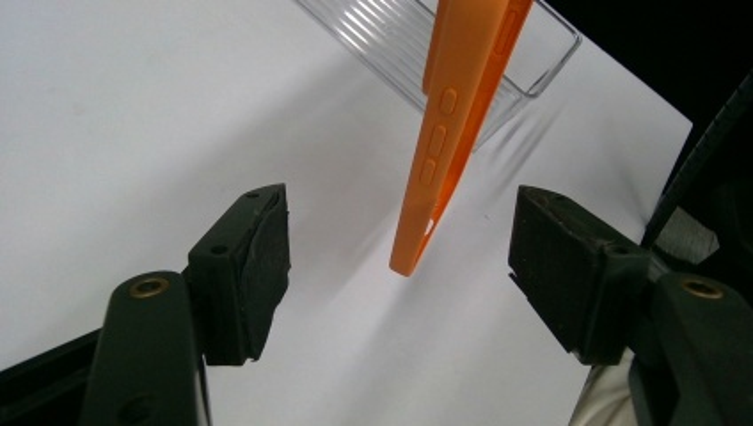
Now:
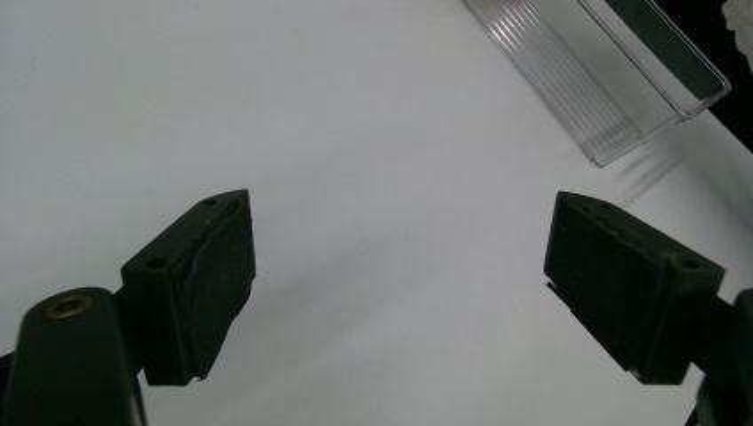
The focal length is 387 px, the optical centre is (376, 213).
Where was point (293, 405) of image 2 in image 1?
out of view
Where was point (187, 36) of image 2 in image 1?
out of view
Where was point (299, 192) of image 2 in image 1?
hidden
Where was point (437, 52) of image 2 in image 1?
[267, 74]
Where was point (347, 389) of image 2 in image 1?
out of view
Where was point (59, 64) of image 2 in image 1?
out of view
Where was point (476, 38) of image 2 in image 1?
[313, 37]
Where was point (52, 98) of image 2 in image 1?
out of view
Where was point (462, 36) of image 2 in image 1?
[295, 41]
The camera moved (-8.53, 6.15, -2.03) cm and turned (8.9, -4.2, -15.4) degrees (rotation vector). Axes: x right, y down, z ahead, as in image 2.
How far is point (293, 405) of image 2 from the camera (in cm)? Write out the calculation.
Same point in image 1: out of view, so can't triangulate
Depth by eye ≈ 17.3 cm
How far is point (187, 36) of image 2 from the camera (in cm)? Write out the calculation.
Same point in image 1: out of view, so can't triangulate
Depth by eye ≈ 23.9 cm
